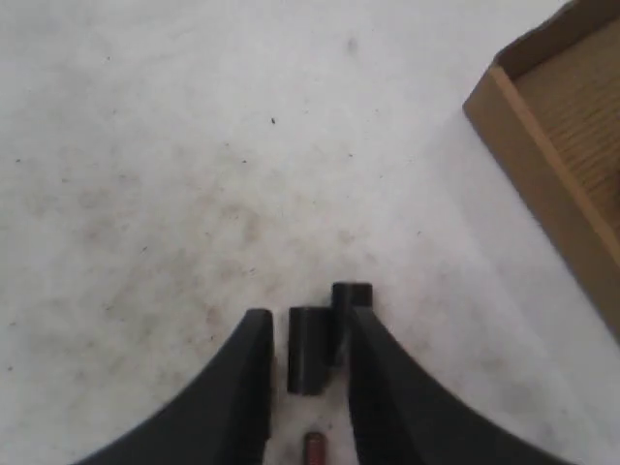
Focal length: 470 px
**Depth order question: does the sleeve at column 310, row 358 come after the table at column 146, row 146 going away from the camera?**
No.

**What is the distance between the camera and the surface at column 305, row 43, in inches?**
9.2

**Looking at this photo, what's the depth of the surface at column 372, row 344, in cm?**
9.5

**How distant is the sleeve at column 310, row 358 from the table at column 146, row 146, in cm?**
12.2

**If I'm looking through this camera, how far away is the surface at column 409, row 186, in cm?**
22.0

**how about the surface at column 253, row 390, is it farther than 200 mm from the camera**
No.

